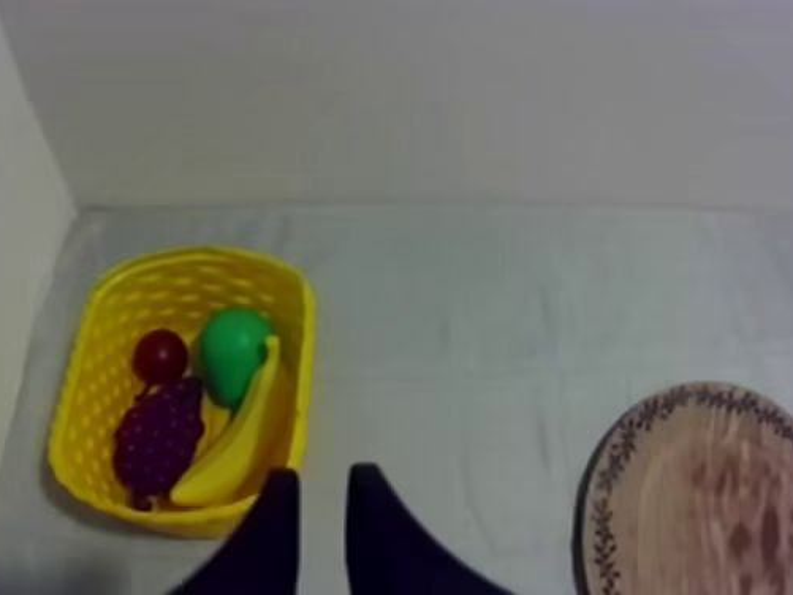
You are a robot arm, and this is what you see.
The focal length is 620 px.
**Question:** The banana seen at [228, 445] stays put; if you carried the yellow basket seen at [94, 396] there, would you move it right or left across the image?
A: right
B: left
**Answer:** A

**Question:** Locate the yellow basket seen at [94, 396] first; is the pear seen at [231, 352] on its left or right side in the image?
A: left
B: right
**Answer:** B

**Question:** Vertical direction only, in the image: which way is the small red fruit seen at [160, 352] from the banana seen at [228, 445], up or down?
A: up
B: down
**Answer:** A

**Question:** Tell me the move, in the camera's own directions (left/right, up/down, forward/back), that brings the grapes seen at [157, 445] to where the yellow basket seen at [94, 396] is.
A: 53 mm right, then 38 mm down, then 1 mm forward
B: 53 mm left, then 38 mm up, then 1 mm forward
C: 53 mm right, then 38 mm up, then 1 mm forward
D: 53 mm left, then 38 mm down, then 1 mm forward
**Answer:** B

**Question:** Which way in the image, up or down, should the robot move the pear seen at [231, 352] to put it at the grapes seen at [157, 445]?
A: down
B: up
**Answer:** A

